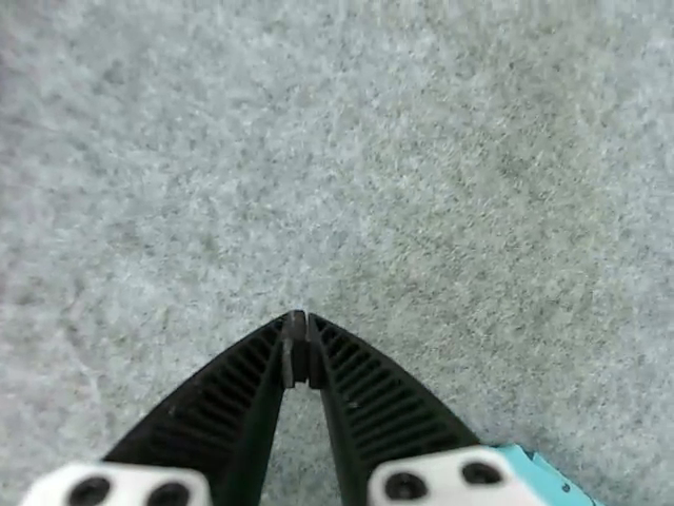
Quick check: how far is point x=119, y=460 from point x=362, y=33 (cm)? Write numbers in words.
Thirteen centimetres

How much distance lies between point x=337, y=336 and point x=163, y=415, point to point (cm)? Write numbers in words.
Four centimetres

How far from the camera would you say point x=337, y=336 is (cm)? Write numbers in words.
Twelve centimetres

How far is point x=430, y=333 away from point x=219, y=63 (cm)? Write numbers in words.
Eleven centimetres

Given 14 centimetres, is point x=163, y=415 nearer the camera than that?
Yep

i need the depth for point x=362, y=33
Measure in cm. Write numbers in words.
Fifteen centimetres

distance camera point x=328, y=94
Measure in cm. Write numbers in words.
Fifteen centimetres

